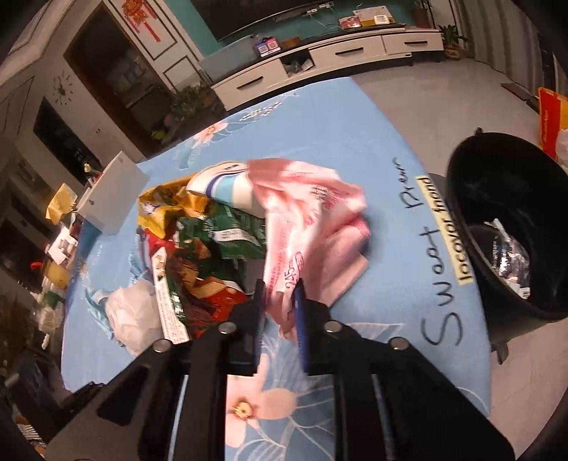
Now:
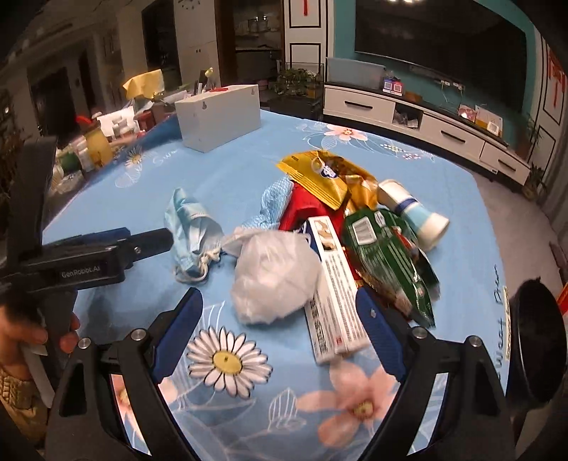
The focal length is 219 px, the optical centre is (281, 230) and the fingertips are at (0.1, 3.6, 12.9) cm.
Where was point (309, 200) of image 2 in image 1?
[153, 239]
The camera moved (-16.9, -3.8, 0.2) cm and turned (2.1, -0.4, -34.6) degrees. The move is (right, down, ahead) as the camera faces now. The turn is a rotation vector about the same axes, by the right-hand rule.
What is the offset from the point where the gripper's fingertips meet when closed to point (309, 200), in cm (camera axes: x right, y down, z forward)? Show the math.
In image 1: (153, 239)
Lens distortion: too large to triangulate
Depth by eye ≈ 23.8 cm
Right of the camera = (x - centre x) × depth / focal length = (309 - 281) × 23.8 / 219 = 3.0 cm
Down from the camera = (y - centre y) × depth / focal length = (200 - 230) × 23.8 / 219 = -3.3 cm
Offset = (right, down, depth) - fingertips = (3.0, -3.3, 23.8) - (0.1, 3.6, 12.9) = (2.9, -6.9, 10.9) cm
Would the fingertips close on that exact spot? no
